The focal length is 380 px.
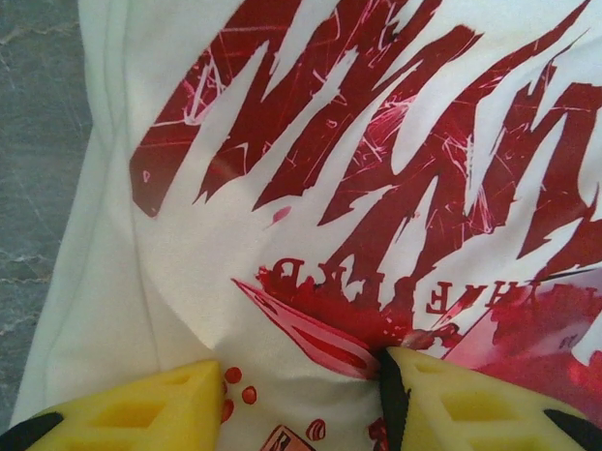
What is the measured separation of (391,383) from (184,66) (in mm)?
88

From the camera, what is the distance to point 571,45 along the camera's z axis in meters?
0.102

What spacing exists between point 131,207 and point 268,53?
50 millimetres

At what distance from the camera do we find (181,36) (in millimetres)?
92

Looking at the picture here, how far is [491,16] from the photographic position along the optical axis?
98 mm

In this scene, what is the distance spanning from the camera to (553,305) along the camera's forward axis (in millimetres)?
100

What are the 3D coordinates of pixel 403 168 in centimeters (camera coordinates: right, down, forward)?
(2.5, -1.4, 9.5)

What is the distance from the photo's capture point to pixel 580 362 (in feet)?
0.330

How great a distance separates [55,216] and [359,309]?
8.0cm

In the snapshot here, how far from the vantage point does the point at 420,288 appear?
95mm

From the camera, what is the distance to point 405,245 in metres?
0.094

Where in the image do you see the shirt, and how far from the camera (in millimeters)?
(329, 140), 93 millimeters

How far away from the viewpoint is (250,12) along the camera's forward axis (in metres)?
0.093

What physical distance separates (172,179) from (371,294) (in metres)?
0.055

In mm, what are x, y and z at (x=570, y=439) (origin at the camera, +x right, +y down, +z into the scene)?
(39, 31, 55)
